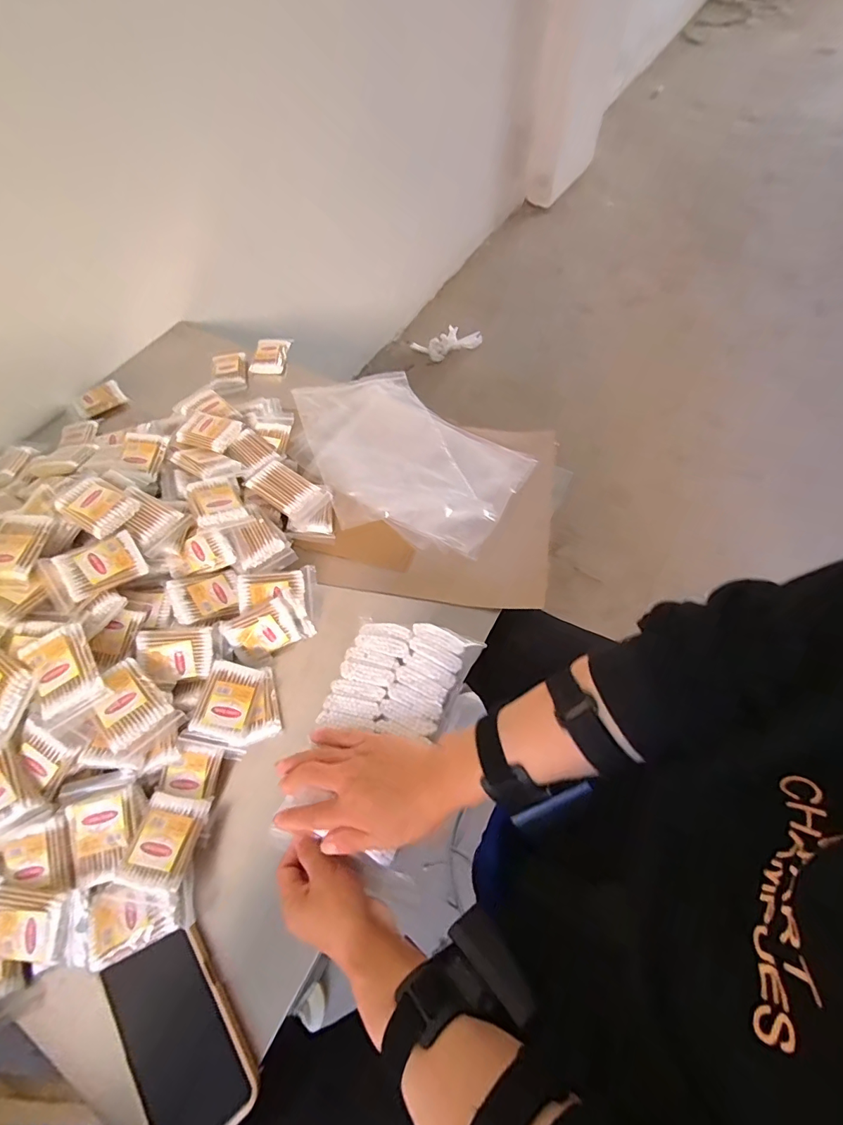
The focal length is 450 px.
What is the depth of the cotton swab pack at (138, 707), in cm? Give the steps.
Edges: (129, 658), (129, 769)
True span ≈ 10.6 cm
Span in pixels = 769 − 658 = 111 px
Distance = focal length × true span / span in pixels = 450 × 10.6 / 111 = 43.0 cm
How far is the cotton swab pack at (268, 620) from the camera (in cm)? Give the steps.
Edges: (231, 649), (305, 609)
True span ≈ 9.7 cm
Span in pixels = √((305 − 231)² + (649 − 609)²) = 84 px
Distance = focal length × true span / span in pixels = 450 × 9.7 / 84 = 52.0 cm
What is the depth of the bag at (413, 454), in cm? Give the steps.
Edges: (292, 392), (495, 527)
True span ≈ 34.6 cm
Span in pixels = √((495 − 292)² + (527 − 392)²) = 244 px
Distance = focal length × true span / span in pixels = 450 × 34.6 / 244 = 63.8 cm
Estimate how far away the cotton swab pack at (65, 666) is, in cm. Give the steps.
Edges: (48, 632), (78, 708)
True span ≈ 7.8 cm
Span in pixels = √((78 − 48)² + (708 − 632)²) = 82 px
Distance = focal length × true span / span in pixels = 450 × 7.8 / 82 = 42.8 cm
